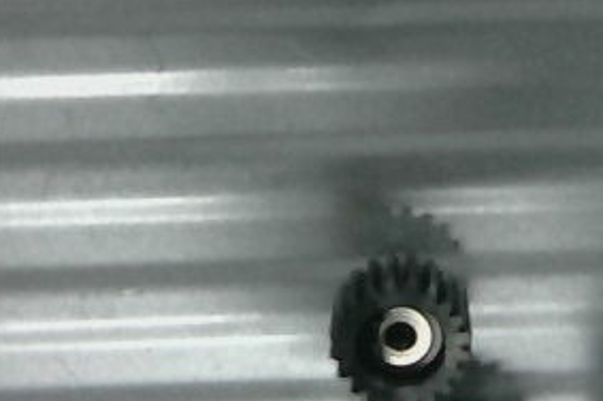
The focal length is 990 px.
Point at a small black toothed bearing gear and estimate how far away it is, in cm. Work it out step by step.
Pixel: (399, 321)
Opposite edges: (331, 331), (469, 331)
Size in the image = 469 - 331 = 138 px
True size ≈ 2.1 cm
Distance from the camera = focal length * true size / size in the image = 990 * 2.1 / 138 = 15.1 cm
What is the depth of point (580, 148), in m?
0.153
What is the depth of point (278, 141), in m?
0.152
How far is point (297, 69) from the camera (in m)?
0.151
